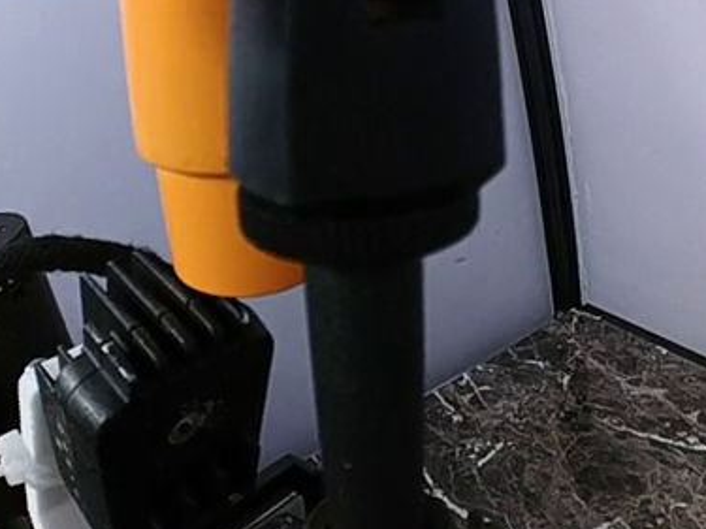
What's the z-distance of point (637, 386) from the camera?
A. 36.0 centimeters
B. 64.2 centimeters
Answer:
B
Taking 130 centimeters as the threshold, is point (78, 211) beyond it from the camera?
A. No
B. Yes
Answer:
A
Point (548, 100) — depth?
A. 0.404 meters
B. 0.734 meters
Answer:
B
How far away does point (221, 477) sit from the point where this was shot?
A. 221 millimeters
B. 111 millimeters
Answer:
B
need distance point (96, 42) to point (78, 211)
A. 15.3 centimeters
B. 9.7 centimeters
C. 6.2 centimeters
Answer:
A
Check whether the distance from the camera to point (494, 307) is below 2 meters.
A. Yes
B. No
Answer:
A
